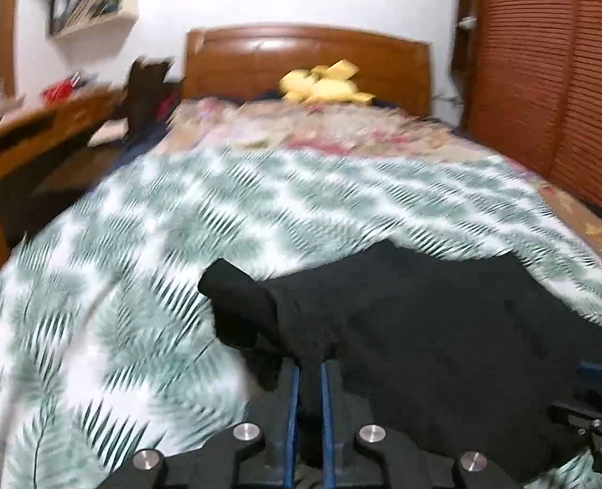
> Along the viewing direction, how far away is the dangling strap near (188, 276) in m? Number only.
Not visible
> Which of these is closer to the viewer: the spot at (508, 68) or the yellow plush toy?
spot at (508, 68)
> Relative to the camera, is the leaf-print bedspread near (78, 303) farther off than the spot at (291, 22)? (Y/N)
N
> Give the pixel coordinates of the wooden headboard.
(307, 58)
